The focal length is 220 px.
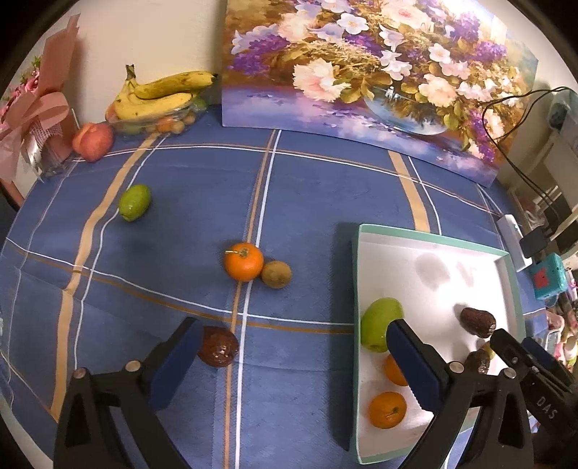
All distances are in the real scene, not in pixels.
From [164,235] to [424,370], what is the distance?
0.832ft

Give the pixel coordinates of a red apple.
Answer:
(92, 141)

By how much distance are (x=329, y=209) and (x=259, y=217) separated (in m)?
0.082

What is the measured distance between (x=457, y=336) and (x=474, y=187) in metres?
0.343

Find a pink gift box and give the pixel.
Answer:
(33, 119)

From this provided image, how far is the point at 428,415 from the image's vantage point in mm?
154

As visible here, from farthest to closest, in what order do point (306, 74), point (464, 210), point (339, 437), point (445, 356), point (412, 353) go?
point (464, 210) > point (306, 74) > point (445, 356) > point (339, 437) > point (412, 353)

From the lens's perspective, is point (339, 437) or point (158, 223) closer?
point (339, 437)

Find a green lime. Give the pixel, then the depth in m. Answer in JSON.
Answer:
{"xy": [134, 202], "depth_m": 0.206}

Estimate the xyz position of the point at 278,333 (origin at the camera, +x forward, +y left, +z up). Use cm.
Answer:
(18.8, 1.2, -7.1)

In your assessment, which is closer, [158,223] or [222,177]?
[158,223]

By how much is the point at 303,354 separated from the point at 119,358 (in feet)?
0.605

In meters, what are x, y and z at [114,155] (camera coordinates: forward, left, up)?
(0.277, 0.325, 0.180)

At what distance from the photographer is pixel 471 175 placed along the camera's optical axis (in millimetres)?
339

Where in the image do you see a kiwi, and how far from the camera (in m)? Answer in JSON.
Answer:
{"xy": [276, 274], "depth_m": 0.193}

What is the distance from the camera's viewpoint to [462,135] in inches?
11.00

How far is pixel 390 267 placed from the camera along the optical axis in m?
0.227

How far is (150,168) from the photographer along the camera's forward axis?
0.857ft

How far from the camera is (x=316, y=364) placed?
17.8 cm

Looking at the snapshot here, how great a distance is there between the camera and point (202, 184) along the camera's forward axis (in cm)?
25.3

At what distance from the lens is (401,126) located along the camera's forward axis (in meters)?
0.298

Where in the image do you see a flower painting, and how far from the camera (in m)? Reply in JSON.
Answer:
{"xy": [361, 72], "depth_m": 0.238}

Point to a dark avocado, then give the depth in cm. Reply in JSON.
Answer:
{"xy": [219, 346], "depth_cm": 15.4}
